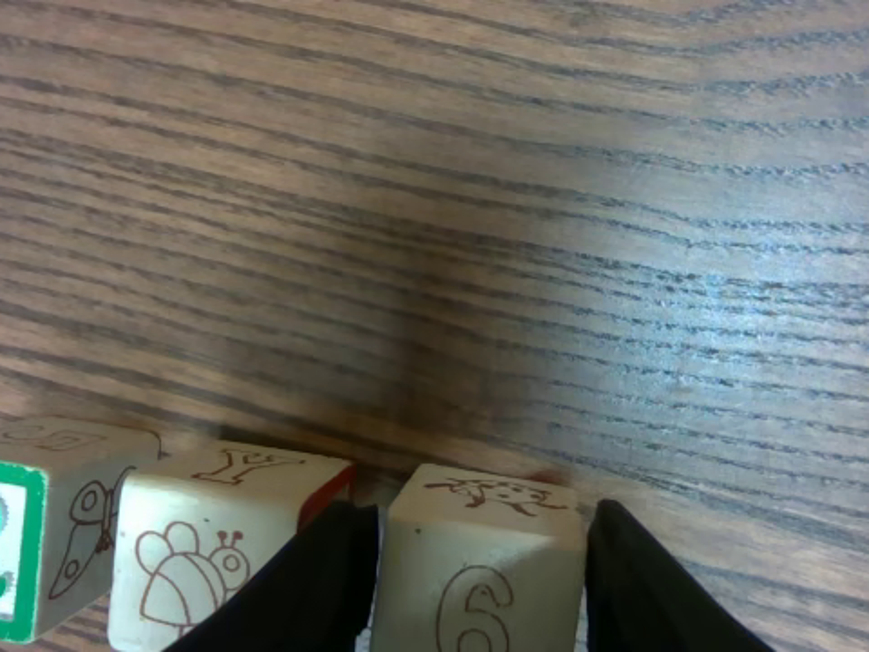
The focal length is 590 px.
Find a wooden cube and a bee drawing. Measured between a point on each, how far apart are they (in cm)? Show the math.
Wooden cube: at (484, 549), depth ≈ 8.6 cm
Bee drawing: at (194, 580), depth ≈ 9.2 cm
Gap across the image ≈ 4.6 cm
Depth gap = 9.2 - 8.6 = 0.6 cm
Distance = √(gap across the image² + depth gap²) = √(4.6² + 0.6²) = 4.6 cm
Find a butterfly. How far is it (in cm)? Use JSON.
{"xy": [93, 509], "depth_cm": 10.6}
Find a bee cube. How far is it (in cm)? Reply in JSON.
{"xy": [218, 506], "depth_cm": 9.2}
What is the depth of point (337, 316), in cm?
12.0
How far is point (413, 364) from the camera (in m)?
0.118
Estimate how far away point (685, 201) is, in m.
0.111
